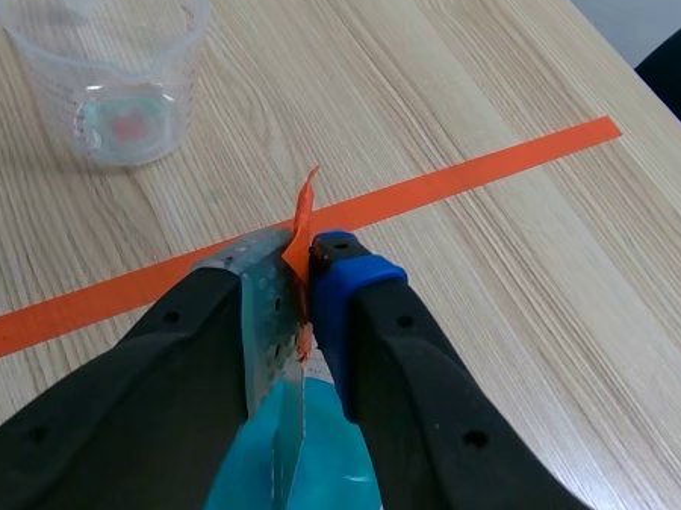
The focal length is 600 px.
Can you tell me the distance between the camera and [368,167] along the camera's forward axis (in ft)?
1.223

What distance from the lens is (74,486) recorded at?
62 mm

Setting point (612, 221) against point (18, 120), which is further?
point (612, 221)

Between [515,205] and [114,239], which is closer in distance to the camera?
[114,239]

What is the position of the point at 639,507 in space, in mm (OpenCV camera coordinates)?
(154, 131, 300)

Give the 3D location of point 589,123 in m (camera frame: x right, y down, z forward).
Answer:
(0.188, -0.100, 0.437)

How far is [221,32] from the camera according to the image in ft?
1.333

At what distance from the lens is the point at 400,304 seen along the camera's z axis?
9.6 cm

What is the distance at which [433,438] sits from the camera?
6.6 cm

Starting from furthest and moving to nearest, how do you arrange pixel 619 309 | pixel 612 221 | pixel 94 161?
pixel 612 221
pixel 619 309
pixel 94 161

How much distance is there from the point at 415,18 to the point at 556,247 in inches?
8.40

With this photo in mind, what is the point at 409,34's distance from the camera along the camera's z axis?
44.5cm

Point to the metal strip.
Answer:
[289,444]

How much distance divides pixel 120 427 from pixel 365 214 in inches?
11.44

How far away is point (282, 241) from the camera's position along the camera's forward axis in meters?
0.121

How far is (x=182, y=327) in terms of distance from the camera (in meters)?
0.087

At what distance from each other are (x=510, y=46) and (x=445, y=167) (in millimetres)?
151

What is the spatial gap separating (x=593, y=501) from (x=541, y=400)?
0.055m

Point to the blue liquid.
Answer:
[292, 485]
